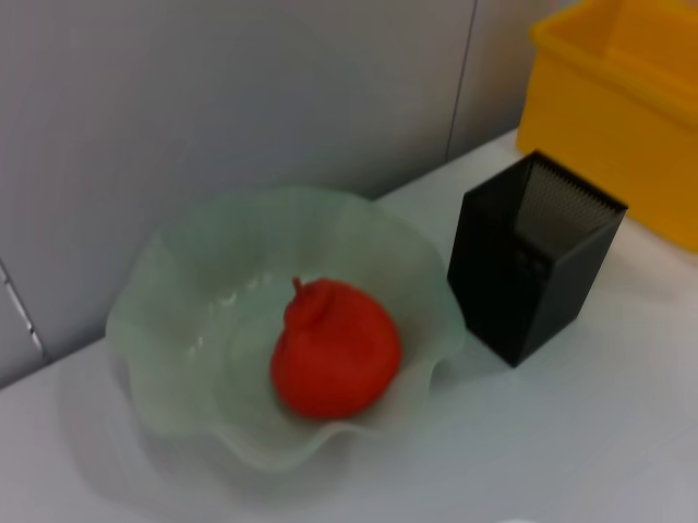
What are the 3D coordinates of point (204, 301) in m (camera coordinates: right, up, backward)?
(-0.097, -0.026, -0.472)

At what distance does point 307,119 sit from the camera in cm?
49.2

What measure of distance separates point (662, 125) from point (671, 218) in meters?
0.08

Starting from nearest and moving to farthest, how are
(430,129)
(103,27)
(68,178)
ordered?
(103,27), (68,178), (430,129)

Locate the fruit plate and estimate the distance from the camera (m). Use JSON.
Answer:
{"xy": [185, 316], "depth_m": 0.457}

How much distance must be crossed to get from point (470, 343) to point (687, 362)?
0.490 feet

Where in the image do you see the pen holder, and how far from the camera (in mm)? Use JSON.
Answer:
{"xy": [529, 256], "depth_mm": 387}

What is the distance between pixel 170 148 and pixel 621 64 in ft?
1.37

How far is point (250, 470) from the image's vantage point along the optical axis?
40.7 cm

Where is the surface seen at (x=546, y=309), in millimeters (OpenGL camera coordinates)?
(129, -29, -419)

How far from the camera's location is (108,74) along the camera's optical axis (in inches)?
14.54

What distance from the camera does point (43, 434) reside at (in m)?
0.42

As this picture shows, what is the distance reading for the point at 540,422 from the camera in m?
0.43

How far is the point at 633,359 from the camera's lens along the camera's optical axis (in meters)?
0.47

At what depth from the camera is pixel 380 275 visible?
1.563 feet

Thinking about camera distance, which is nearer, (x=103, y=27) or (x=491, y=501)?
(x=103, y=27)

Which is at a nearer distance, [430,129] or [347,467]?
[347,467]

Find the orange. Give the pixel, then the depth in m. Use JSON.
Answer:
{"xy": [333, 349], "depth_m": 0.398}

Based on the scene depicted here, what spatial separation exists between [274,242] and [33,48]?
0.21m

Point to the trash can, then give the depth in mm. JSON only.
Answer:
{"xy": [622, 98], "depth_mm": 495}

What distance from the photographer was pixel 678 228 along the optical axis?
1.712ft
